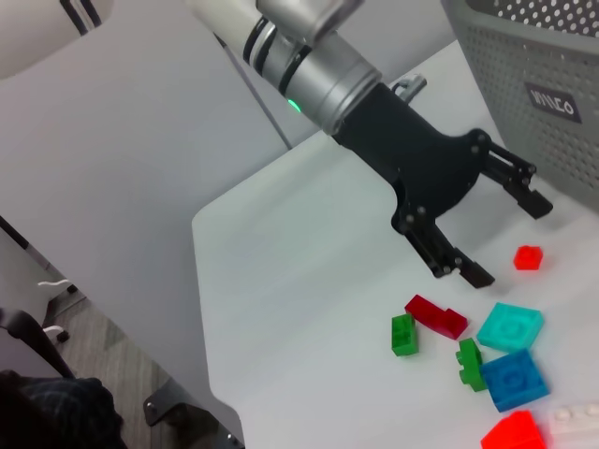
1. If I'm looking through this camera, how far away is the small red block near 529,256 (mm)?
about 420 mm
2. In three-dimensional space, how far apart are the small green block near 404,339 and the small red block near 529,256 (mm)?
about 110 mm
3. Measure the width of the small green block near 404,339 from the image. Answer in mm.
about 18 mm
